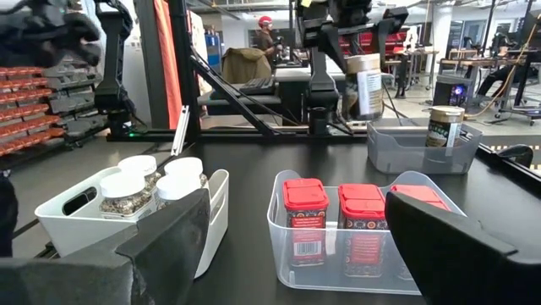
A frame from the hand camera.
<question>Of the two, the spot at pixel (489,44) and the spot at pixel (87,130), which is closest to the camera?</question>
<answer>the spot at pixel (87,130)</answer>
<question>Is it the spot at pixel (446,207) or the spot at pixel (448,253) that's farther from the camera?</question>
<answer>the spot at pixel (446,207)</answer>
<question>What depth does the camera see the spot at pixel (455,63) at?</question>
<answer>about 402.3 cm</answer>
